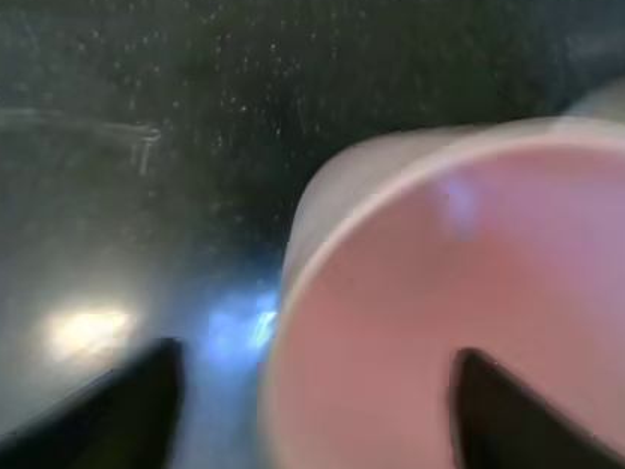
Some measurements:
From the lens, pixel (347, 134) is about 5.6 inches away.
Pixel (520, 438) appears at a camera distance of 2.5 inches.
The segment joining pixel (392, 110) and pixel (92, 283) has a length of 4.0 inches.
